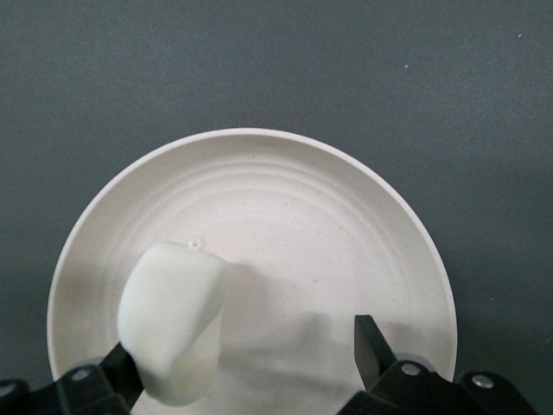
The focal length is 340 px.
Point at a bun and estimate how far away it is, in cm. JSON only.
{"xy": [172, 328], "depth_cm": 12.2}
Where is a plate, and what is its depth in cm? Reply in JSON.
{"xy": [303, 217], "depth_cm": 17.7}
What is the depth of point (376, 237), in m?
0.17
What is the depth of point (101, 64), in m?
0.19
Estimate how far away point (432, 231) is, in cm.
17.9
